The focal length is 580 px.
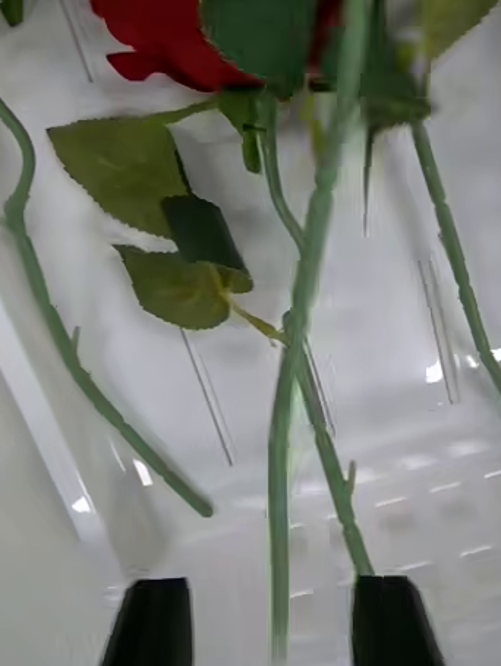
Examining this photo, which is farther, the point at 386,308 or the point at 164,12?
the point at 386,308

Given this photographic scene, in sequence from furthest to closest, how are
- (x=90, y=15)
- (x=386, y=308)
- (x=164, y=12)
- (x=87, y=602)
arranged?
1. (x=87, y=602)
2. (x=386, y=308)
3. (x=90, y=15)
4. (x=164, y=12)

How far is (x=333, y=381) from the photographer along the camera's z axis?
260 millimetres

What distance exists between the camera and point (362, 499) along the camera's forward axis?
0.889ft

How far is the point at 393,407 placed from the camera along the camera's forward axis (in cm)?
26.4

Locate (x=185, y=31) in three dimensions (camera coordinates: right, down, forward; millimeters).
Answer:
(-20, -91, 169)

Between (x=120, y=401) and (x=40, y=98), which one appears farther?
(x=120, y=401)

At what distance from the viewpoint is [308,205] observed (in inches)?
9.25

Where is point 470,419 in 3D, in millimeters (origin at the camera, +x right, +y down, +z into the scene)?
(101, 40, 265)

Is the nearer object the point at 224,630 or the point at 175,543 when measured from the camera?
the point at 224,630

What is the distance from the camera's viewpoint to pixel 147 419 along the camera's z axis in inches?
10.57

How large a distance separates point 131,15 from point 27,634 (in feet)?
1.042

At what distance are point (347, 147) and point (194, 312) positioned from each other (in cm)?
9.0

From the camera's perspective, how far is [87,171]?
0.733 feet

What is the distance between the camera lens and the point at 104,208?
23.0 centimetres

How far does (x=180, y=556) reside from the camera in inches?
10.70

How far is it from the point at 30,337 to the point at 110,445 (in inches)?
2.68

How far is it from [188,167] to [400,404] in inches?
5.53

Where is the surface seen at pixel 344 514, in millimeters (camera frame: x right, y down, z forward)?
(44, 84, 269)

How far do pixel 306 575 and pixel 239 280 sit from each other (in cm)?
13.2

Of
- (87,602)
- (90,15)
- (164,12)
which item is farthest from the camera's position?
(87,602)

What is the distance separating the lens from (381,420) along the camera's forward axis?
266 millimetres

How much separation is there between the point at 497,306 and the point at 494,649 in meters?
0.131
